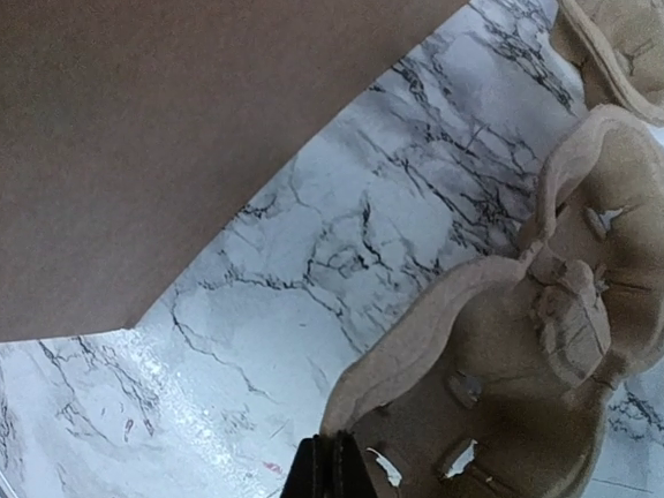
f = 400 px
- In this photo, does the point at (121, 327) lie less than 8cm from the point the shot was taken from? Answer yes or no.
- No
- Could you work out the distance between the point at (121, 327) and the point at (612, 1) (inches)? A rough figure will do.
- That's roughly 12in.
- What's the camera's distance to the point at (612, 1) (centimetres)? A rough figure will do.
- Its depth is about 16cm.
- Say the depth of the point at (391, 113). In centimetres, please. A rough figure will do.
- 18cm or so.
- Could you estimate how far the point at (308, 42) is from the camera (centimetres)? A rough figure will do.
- Looks like 11cm.
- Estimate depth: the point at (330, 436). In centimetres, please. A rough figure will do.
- Looks like 9cm.
